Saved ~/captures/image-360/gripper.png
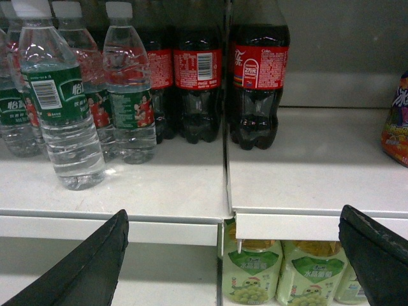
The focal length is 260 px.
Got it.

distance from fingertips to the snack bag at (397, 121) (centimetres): 40.6
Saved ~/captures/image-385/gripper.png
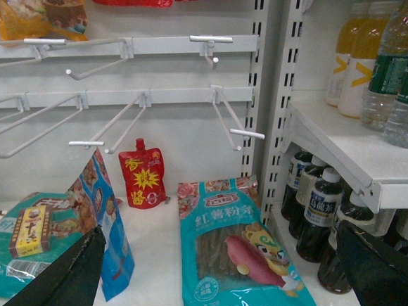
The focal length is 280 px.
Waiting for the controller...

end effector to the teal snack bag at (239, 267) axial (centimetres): 25.4
